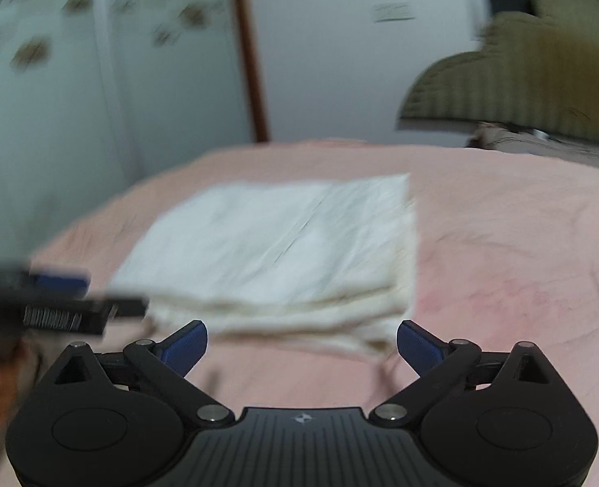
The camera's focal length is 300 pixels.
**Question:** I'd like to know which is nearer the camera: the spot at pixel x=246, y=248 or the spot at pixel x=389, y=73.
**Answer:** spot at pixel x=246, y=248

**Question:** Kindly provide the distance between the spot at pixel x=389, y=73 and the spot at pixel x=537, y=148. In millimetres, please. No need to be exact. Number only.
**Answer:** 711

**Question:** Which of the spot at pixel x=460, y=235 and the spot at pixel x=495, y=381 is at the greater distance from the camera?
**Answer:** spot at pixel x=460, y=235

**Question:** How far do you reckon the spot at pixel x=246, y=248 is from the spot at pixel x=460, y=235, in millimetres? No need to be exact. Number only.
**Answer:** 204

